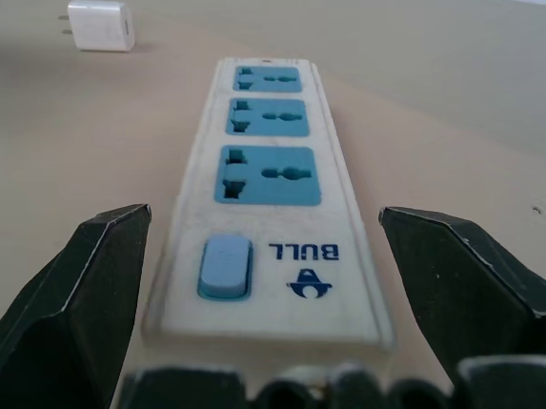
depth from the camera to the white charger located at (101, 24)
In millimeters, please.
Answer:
About 294 mm.
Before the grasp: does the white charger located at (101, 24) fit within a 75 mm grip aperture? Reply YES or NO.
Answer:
YES.
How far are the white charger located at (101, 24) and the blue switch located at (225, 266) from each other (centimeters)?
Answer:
About 27.4 cm.
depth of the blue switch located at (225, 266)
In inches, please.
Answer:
About 3.3 in.
